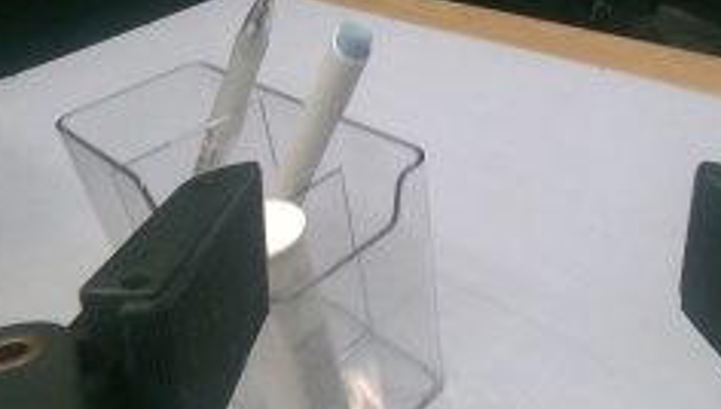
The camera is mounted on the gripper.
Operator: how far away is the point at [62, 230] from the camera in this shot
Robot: 36.7 cm
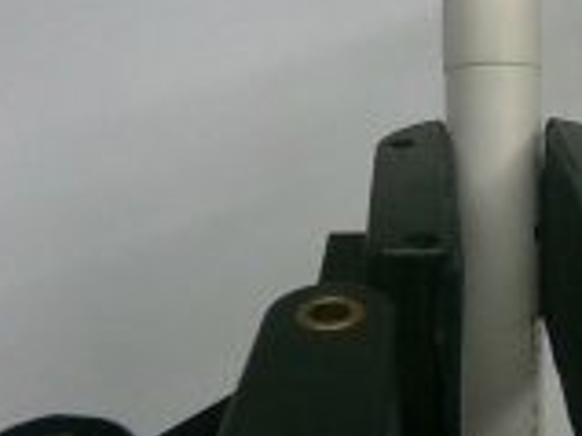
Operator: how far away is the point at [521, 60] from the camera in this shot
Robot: 9.0 cm
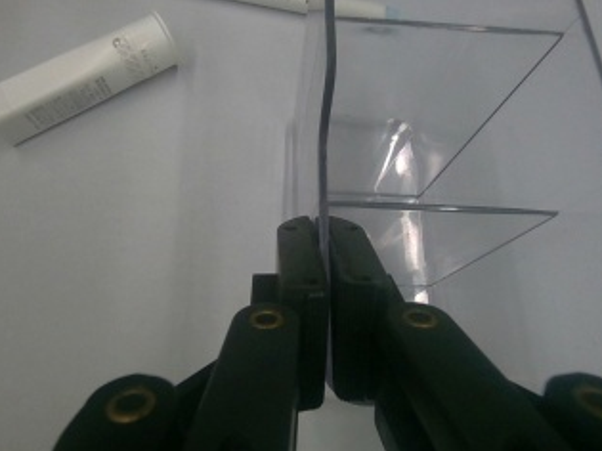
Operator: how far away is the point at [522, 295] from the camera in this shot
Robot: 19.3 cm
